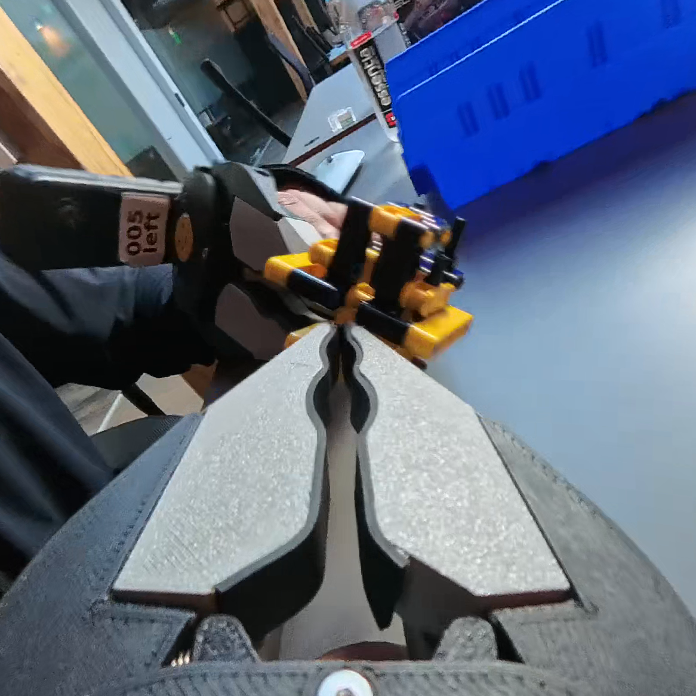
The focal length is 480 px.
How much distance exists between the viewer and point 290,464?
0.274ft

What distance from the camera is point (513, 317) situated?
0.273m

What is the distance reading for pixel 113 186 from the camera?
0.240 m

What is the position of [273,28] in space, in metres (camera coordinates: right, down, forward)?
(-0.695, -2.937, 4.622)

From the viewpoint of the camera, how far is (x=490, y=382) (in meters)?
0.244

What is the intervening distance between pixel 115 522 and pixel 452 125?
0.376m

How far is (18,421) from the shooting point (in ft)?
1.096

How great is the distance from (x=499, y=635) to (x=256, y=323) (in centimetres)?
17.5

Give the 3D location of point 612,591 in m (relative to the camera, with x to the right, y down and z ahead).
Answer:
(0.036, 0.033, 0.063)

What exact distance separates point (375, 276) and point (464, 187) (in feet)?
0.999

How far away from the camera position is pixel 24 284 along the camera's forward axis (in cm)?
39.1

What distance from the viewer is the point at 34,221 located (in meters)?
0.215

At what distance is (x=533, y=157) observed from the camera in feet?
1.291

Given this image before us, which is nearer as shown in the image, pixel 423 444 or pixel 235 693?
pixel 235 693

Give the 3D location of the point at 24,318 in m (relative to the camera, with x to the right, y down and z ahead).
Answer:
(-0.257, -0.022, 0.382)

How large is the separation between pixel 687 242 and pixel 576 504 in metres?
0.235

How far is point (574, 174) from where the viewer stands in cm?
36.3

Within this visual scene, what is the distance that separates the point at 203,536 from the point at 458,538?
0.038m

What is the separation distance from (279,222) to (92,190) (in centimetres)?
10.1
